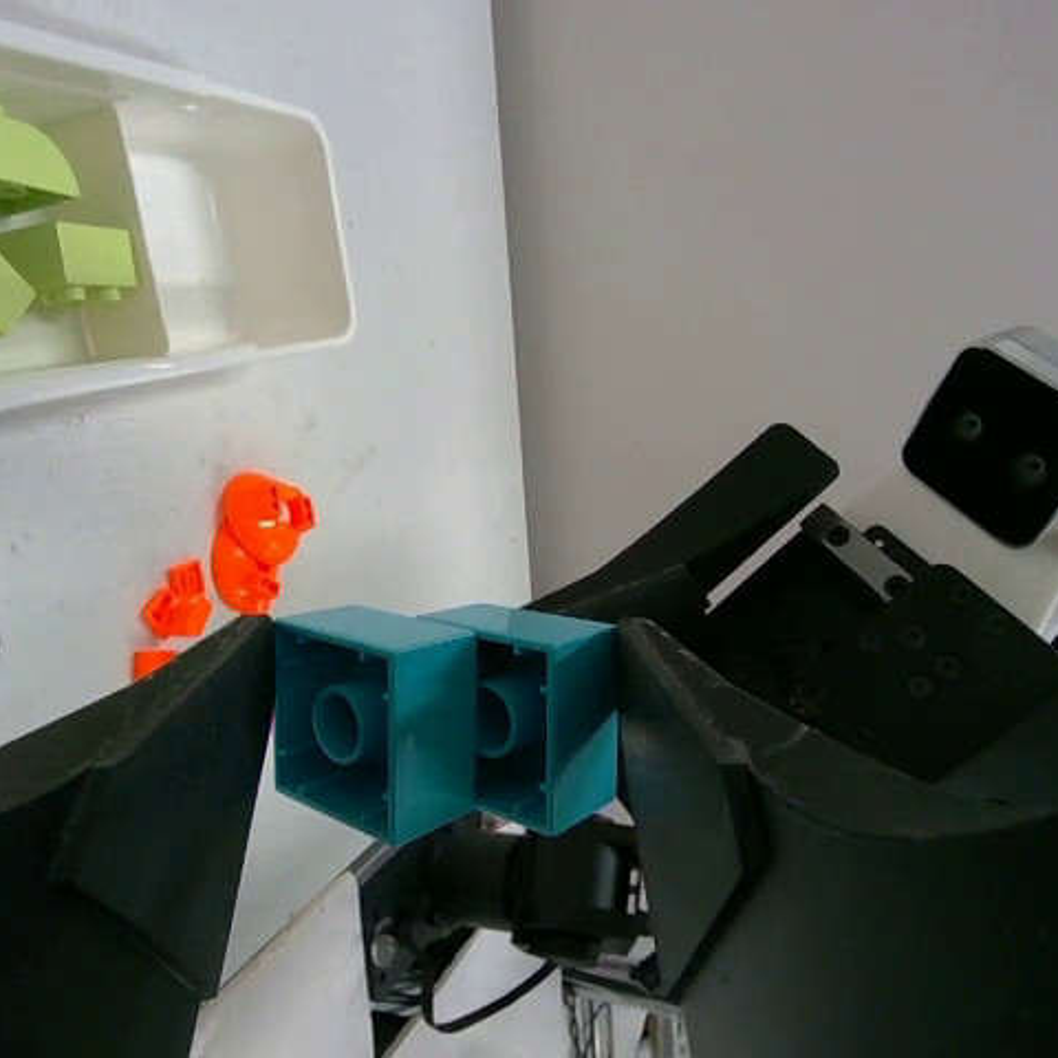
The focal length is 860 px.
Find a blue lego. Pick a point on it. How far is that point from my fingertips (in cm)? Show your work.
Where the fingertips would meet: at (457, 635), depth ≈ 14.9 cm
Blue lego: at (547, 721), depth ≈ 13.9 cm
Forward = object depth − fingertip depth = 13.9 − 14.9 = -1.0 cm
Right of the fingertips ≈ 1.5 cm
Down from the fingertips ≈ 1.3 cm
Total distance = √(forward² + right² + down²) = √((-1.0)² + 1.5² + 1.3²) = 2.2 cm
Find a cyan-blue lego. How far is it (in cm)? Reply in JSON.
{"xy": [415, 721], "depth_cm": 13.2}
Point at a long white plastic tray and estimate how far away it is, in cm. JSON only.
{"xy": [214, 177], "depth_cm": 38.6}
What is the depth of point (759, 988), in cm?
7.9
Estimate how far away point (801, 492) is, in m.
0.22
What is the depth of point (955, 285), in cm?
68.6
